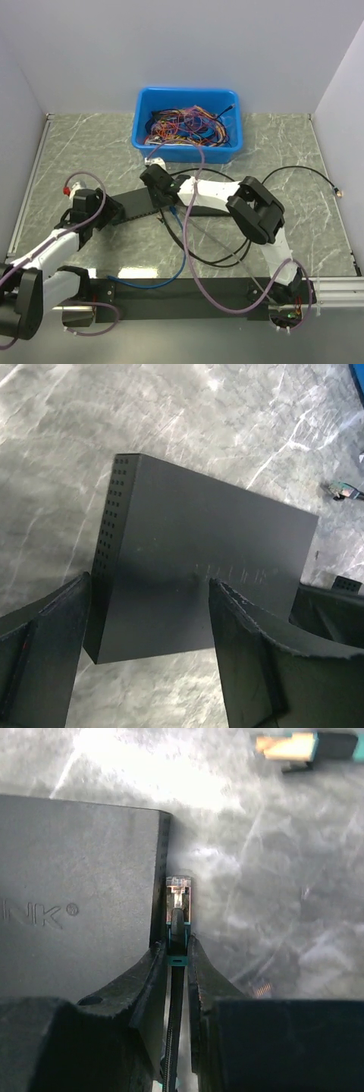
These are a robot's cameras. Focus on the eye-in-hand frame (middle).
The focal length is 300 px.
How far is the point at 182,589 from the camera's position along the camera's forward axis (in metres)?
0.160

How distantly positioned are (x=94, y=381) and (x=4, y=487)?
2.42 inches

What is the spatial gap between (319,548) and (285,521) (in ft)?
0.363

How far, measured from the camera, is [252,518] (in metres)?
0.182

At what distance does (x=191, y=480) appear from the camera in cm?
14.8

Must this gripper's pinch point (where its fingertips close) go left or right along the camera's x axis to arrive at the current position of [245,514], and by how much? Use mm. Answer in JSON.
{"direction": "right", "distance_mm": 54}

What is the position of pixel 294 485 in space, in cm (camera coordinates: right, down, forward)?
(8.9, -4.8, 24.2)

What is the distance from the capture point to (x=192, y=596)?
0.542 ft

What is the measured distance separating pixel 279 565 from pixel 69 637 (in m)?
0.150

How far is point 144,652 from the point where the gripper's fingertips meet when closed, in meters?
0.038

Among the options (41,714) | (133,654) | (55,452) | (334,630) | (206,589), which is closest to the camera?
(41,714)

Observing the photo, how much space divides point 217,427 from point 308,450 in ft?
0.336

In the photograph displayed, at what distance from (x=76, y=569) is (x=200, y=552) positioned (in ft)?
0.215

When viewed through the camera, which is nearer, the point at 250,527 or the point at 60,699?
the point at 60,699

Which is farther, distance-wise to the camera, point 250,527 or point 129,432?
point 250,527

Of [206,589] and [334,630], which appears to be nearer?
[206,589]

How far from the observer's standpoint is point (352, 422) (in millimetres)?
274

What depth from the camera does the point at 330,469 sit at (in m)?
0.270

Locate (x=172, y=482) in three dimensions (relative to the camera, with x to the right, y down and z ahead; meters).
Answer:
(-0.005, -0.030, 0.141)

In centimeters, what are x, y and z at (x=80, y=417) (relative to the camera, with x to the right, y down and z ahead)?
(-4.6, -5.8, 13.0)

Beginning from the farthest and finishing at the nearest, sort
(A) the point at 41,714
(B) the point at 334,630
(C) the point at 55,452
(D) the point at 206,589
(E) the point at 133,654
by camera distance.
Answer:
(B) the point at 334,630
(D) the point at 206,589
(E) the point at 133,654
(C) the point at 55,452
(A) the point at 41,714

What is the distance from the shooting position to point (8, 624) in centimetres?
8.1

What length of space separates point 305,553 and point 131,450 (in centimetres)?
15.2

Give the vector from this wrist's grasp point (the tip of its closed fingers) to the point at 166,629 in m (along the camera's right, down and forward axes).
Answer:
(0.008, 0.026, 0.011)

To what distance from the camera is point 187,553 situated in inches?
6.15

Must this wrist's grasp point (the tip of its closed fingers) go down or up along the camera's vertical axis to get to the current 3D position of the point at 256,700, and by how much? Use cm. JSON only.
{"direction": "down", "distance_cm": 2.1}

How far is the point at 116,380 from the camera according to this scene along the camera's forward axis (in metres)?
0.136
